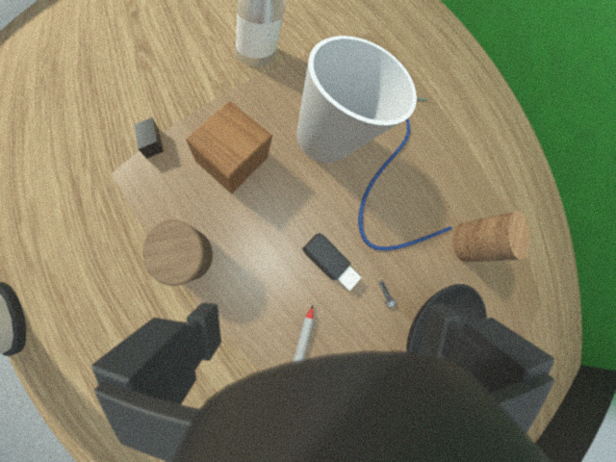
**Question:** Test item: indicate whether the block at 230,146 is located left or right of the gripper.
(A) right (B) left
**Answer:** B

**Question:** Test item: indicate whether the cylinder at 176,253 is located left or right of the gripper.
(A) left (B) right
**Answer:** A

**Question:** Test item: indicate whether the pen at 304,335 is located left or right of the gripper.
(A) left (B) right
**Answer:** A

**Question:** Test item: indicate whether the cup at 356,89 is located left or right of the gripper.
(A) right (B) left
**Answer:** A

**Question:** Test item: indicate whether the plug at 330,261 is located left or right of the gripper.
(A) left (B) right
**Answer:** B

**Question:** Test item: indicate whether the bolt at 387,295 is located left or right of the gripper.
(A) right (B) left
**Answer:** A

